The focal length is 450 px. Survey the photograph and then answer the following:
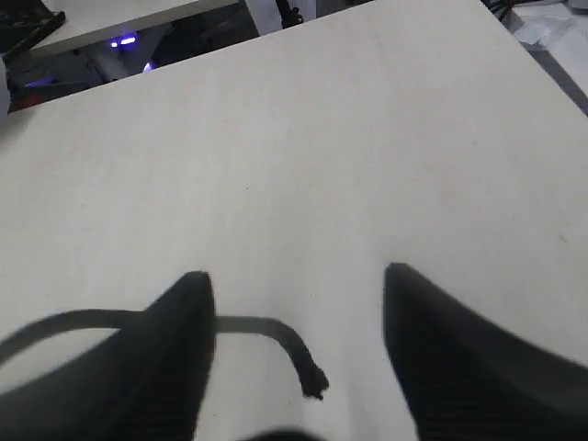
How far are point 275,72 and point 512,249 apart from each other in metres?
0.373

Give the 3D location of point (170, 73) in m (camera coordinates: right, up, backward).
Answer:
(-0.180, 0.188, -0.670)

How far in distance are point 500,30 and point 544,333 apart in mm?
336

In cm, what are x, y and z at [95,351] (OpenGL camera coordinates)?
(-3.4, -2.6, -7.9)

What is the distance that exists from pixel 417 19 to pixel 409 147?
23.1 cm

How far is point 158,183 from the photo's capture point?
48.2 cm

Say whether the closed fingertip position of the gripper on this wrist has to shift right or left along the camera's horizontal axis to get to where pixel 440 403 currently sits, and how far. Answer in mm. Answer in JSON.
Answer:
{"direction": "right", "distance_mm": 24}

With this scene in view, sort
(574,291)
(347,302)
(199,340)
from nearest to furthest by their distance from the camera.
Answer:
(199,340) → (574,291) → (347,302)

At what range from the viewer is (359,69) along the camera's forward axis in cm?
50.5

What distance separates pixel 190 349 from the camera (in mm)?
100

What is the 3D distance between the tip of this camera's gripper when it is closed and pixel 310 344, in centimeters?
18.1

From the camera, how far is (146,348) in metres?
0.078

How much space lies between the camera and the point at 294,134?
18.06 inches

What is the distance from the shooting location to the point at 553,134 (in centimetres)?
34.6

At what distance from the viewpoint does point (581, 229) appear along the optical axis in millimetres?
285

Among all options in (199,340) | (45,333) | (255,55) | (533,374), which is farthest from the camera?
(255,55)

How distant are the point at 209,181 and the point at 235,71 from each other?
0.217m

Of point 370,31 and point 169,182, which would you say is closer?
point 169,182

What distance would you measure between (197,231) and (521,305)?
10.27 inches

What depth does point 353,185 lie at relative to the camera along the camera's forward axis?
0.378m

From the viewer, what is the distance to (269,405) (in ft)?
0.889

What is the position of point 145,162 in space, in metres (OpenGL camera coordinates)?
(-0.168, 0.044, -0.521)

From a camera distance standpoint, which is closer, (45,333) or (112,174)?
(45,333)

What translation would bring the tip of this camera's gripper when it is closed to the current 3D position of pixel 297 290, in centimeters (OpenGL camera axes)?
(0.2, -3.3, -20.3)

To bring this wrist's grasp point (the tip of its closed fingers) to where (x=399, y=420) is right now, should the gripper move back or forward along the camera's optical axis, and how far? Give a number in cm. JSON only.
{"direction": "forward", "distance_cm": 12.3}

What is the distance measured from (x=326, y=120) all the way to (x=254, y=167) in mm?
88

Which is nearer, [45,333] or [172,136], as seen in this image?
[45,333]
